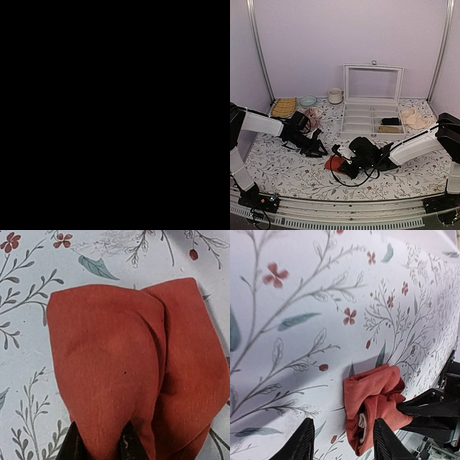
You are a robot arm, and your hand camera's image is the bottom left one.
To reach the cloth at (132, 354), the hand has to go right.
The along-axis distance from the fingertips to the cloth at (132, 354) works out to 0.017 metres.
